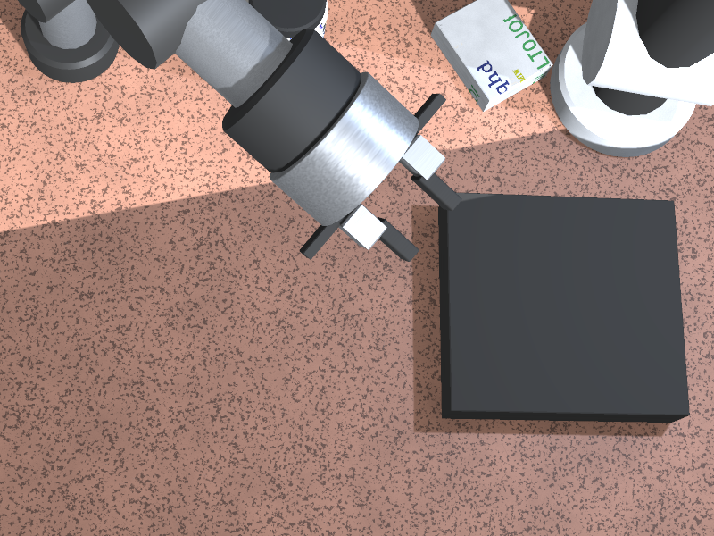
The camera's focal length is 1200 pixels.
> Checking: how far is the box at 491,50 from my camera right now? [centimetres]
104.6
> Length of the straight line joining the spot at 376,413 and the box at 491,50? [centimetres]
33.2
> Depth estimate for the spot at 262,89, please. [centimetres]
61.7
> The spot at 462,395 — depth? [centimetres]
94.4
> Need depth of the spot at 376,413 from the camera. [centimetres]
97.6
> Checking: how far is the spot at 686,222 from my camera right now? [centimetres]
105.1
